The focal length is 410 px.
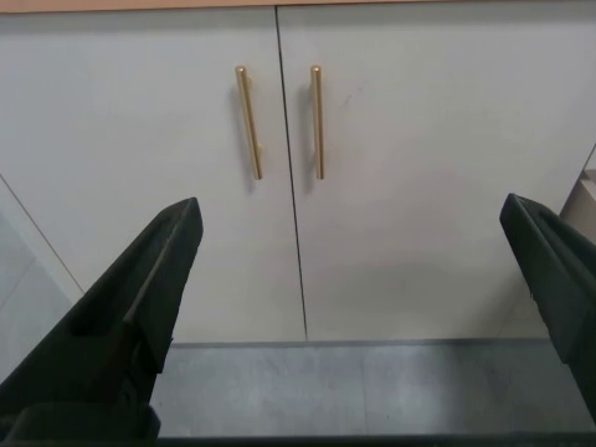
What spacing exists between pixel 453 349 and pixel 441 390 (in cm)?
10.5

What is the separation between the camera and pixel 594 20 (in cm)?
40.8

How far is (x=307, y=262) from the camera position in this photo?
0.679m

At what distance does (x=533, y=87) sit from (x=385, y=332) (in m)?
0.532

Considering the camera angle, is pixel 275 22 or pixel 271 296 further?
pixel 271 296

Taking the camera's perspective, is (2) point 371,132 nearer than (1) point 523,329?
Yes

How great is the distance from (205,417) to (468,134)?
74.1 cm

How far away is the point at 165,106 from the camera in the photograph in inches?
19.33

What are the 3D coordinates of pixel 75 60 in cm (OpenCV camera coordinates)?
(-24.1, -17.7, 45.8)

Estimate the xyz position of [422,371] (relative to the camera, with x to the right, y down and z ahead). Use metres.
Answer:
(0.274, 0.327, 0.878)

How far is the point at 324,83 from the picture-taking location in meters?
0.466

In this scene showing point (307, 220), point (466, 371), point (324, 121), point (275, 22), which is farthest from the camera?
point (466, 371)

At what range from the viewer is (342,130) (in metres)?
0.506

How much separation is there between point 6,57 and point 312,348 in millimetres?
756

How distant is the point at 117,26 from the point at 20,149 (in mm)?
228

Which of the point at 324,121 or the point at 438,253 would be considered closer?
the point at 324,121

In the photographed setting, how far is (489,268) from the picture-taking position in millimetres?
683

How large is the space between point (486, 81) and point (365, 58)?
144 millimetres

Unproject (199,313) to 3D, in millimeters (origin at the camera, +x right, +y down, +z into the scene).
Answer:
(-186, 170, 780)

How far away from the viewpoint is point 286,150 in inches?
20.83

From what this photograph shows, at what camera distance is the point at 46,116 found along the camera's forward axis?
19.95 inches

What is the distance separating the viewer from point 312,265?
0.681 metres

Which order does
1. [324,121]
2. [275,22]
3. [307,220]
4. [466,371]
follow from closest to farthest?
[275,22]
[324,121]
[307,220]
[466,371]
